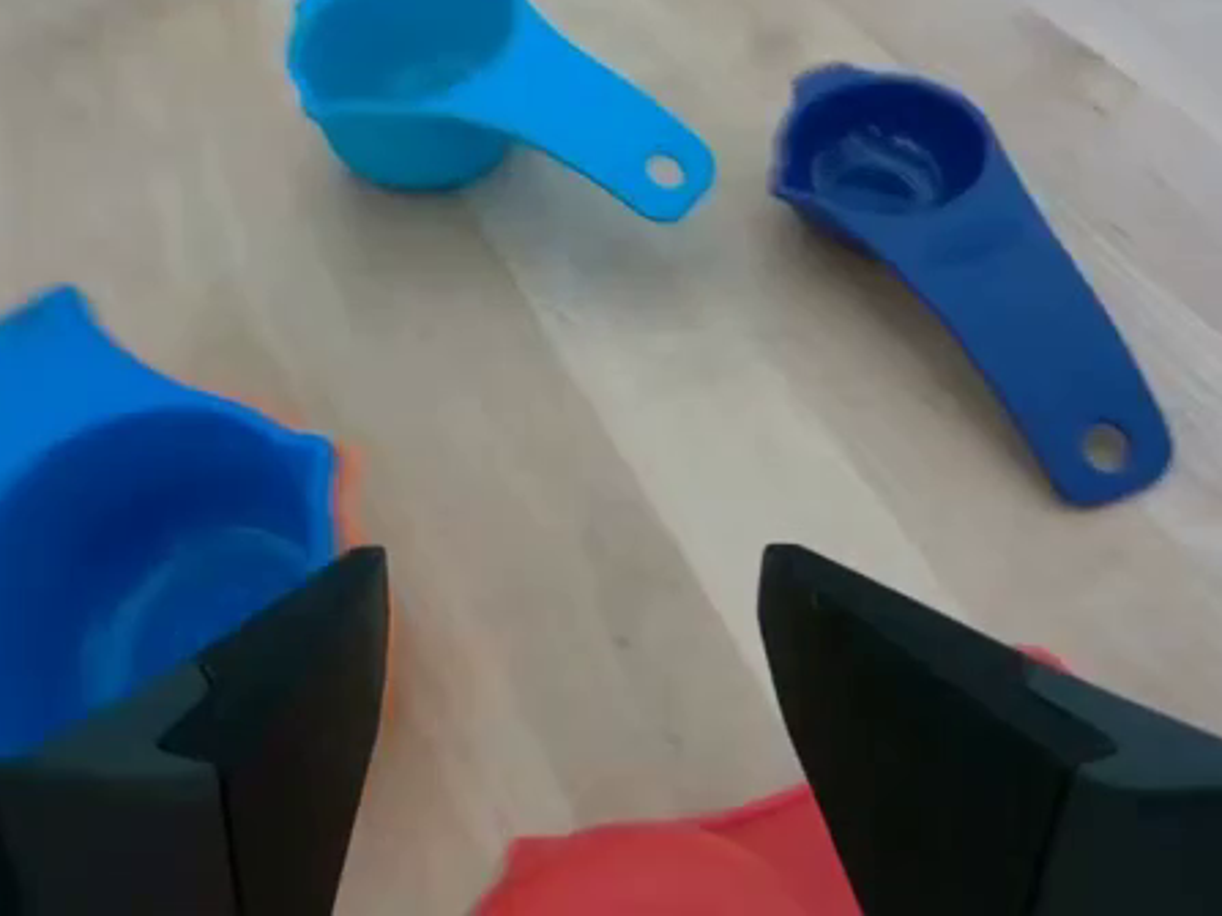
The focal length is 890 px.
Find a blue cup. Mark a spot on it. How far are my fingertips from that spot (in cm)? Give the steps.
Where the fingertips would meet: at (572, 579), depth ≈ 10.9 cm
Blue cup: at (441, 15), depth ≈ 26.8 cm
Forward = object depth - fingertip depth = 26.8 - 10.9 = 15.9 cm
Right of the fingertips ≈ -2.4 cm
Down from the fingertips ≈ -14.4 cm
Distance = √(forward² + right² + down²) = √(15.9² + (-2.4)² + (-14.4)²) = 21.6 cm
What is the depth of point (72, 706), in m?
0.179
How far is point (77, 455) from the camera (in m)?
0.181
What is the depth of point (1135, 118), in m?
0.240
